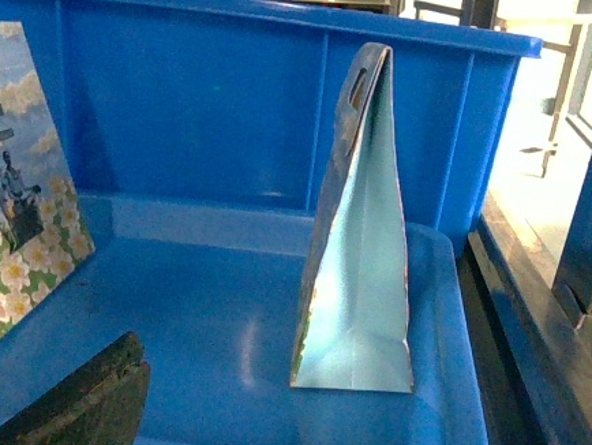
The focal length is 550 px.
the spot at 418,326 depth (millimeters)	285
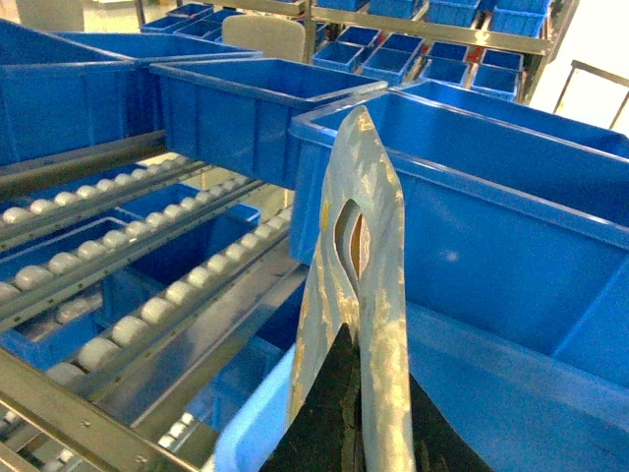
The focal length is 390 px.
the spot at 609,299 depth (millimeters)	363
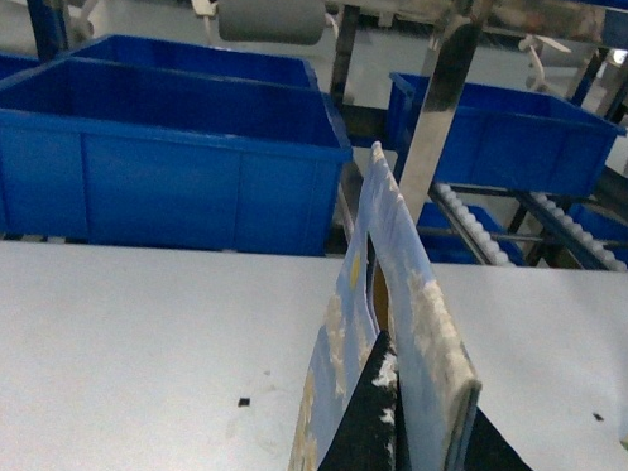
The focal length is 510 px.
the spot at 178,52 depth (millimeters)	1131
